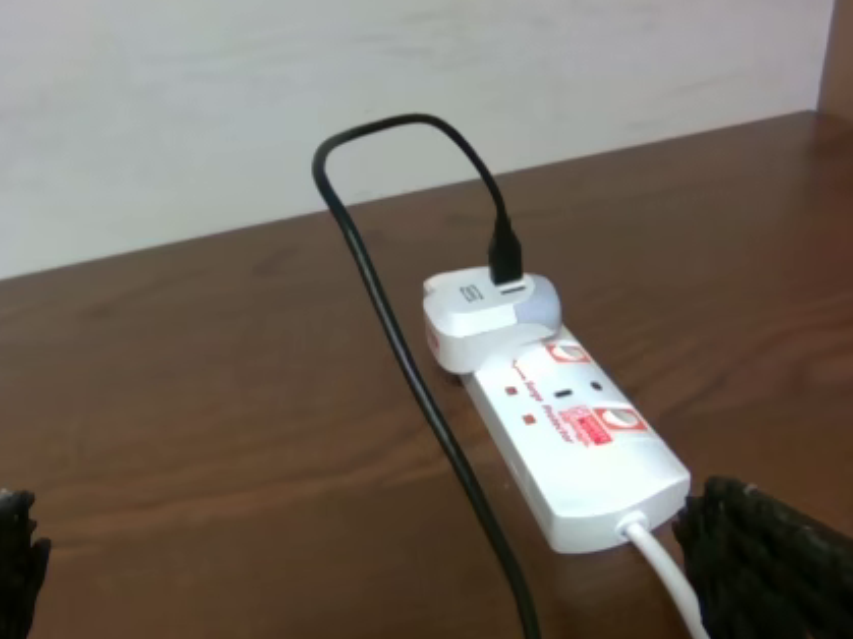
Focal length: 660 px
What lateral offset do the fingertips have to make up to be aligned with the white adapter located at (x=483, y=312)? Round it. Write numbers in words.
seven centimetres right
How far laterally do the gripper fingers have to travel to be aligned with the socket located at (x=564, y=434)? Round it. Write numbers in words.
ten centimetres right
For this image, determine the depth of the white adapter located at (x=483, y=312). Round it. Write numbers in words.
thirty-four centimetres
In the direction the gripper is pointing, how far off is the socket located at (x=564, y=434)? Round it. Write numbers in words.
seventeen centimetres
